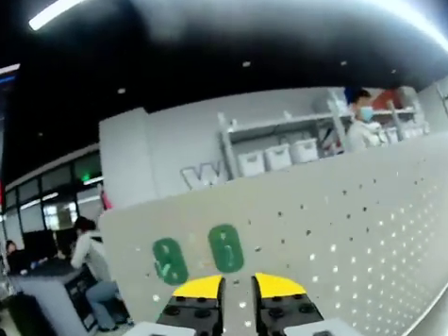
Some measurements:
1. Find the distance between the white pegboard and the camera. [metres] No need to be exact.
0.19
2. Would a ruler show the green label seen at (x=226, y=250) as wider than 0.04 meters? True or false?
false
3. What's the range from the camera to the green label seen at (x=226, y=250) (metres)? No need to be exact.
0.17
